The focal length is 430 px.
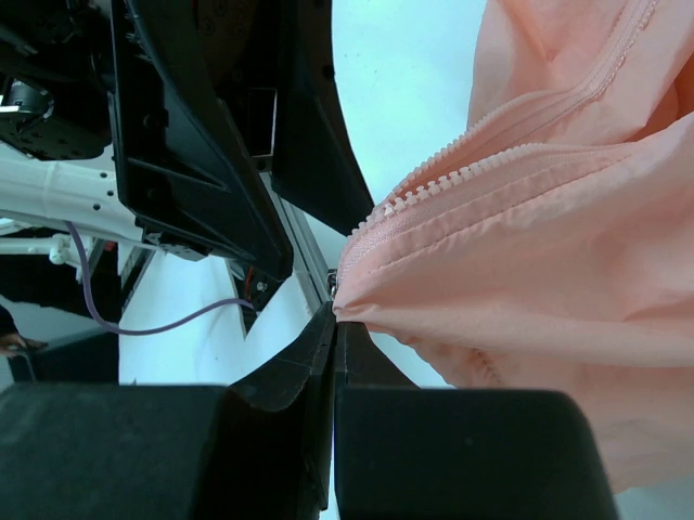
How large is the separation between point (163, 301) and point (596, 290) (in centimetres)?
80.7

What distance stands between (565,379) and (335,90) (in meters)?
0.151

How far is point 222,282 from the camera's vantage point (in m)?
0.626

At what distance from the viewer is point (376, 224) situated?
125 mm

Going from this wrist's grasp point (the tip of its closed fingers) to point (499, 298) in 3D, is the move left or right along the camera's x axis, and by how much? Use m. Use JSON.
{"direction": "right", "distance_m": 0.048}

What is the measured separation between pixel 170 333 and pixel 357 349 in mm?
732

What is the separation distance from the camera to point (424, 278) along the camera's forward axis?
0.121 metres

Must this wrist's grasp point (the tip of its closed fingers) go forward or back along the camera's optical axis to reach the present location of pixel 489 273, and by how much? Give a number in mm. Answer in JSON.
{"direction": "back", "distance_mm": 25}

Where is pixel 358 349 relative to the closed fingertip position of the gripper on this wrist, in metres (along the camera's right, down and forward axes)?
(0.006, 0.002, -0.050)

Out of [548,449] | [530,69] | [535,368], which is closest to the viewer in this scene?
[548,449]

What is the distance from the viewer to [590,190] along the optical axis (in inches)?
4.59

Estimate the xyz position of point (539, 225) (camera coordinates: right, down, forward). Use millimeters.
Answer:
(51, -9, 119)

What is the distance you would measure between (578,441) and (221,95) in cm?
19.1

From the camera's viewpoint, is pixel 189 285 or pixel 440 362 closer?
pixel 440 362

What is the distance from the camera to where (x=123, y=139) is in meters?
0.161

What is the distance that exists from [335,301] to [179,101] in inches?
3.41

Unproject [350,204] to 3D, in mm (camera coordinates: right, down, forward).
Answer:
(-3, -23, 183)

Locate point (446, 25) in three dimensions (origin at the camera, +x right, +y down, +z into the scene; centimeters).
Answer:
(8.4, -21.7, 39.6)

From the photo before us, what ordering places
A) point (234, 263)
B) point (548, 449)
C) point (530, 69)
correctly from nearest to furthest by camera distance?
point (548, 449)
point (530, 69)
point (234, 263)

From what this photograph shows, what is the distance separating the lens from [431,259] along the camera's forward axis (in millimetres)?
118

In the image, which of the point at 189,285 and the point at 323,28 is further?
the point at 189,285

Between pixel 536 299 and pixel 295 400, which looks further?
pixel 536 299

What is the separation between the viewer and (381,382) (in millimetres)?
79

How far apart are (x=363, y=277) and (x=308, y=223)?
383 mm

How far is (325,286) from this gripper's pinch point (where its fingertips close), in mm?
298

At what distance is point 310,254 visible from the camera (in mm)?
479

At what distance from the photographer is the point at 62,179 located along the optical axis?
0.418m
